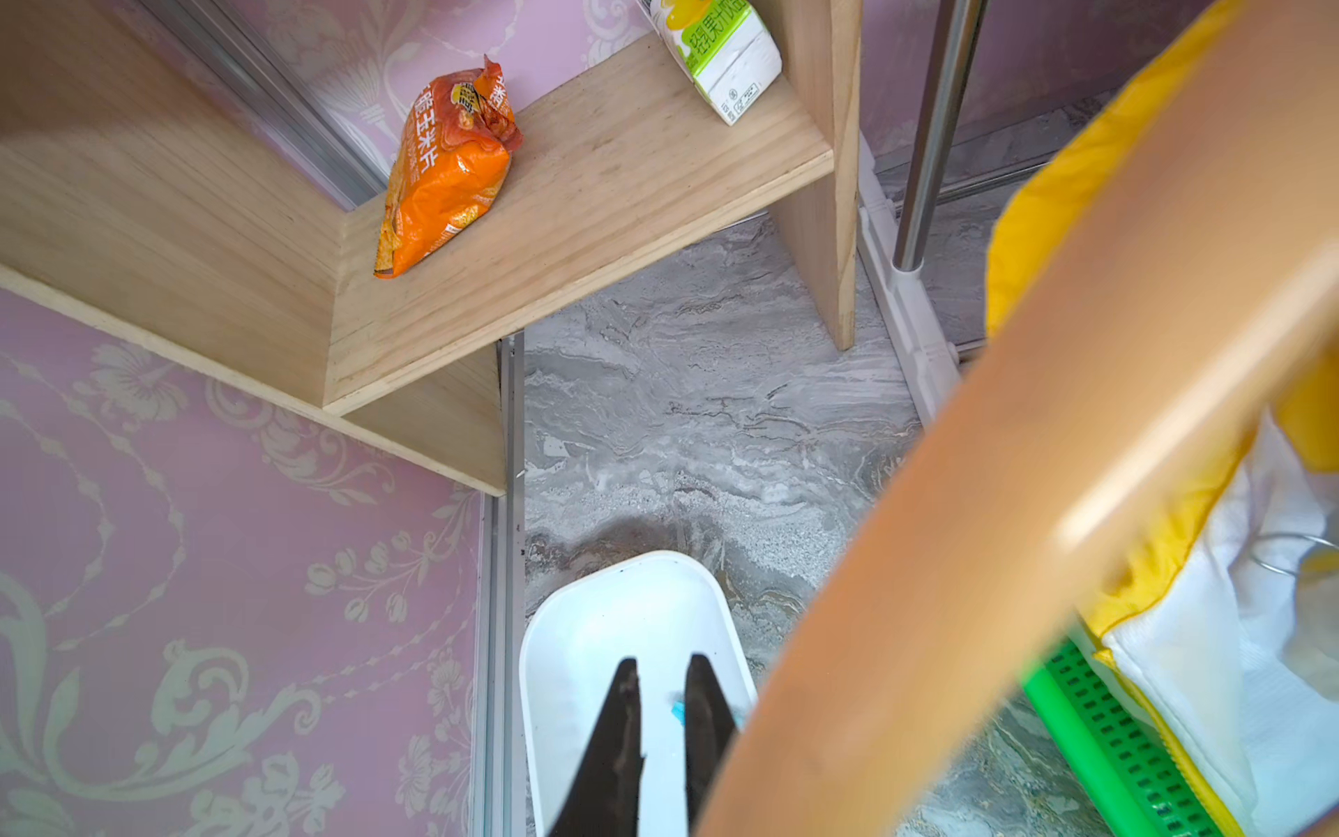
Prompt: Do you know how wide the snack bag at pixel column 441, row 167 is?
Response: 0.075 m.

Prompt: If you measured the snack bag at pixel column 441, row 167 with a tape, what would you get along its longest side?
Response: 0.165 m.

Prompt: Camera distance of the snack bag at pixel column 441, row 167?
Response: 0.303 m.

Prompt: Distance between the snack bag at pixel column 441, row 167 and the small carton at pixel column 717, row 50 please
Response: 0.183 m.

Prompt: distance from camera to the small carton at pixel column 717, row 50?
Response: 0.261 m.

